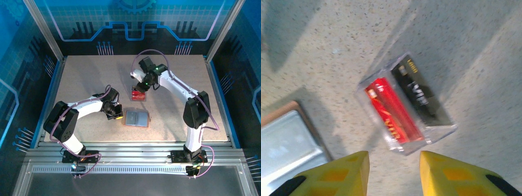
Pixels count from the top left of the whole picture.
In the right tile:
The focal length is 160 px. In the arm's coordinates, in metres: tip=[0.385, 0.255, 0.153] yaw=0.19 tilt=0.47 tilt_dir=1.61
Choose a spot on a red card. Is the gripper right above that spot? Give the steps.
Red card: at (389, 111)
Spot straight below the gripper: (387, 127)
Error right in the image ≈ 0.003 m
Error up in the image ≈ 0.021 m
Image right, in the arm's axes = (cos(yaw), sin(yaw)) = (cos(0.19), sin(0.19)) = (0.982, 0.189)
Image up, in the arm's axes = (-sin(yaw), cos(yaw)) = (-0.189, 0.982)
Move = error right × image right + error up × image up = 0.003 × (0.982, 0.189) + 0.021 × (-0.189, 0.982) = (-0.001, 0.021) m
Goal = tip + move = (0.385, 0.255) + (-0.001, 0.021) = (0.384, 0.276) m
Distance to move = √((-0.001)² + 0.021²) = 0.021 m
Lined up (within 0.02 m)? 0.021 ≥ 0.02, so no
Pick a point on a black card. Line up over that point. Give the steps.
Black card: at (422, 94)
Spot straight below the gripper: (387, 127)
Error right in the image ≈ 0.040 m
Error up in the image ≈ 0.041 m
Image right, in the arm's axes = (cos(yaw), sin(yaw)) = (cos(0.19), sin(0.19)) = (0.982, 0.189)
Image up, in the arm's axes = (-sin(yaw), cos(yaw)) = (-0.189, 0.982)
Move = error right × image right + error up × image up = 0.040 × (0.982, 0.189) + 0.041 × (-0.189, 0.982) = (0.032, 0.048) m
Goal = tip + move = (0.385, 0.255) + (0.032, 0.048) = (0.417, 0.303) m
Distance to move = √(0.032² + 0.048²) = 0.058 m
Lined up before the move (within 0.02 m)? 0.058 ≥ 0.02, so no
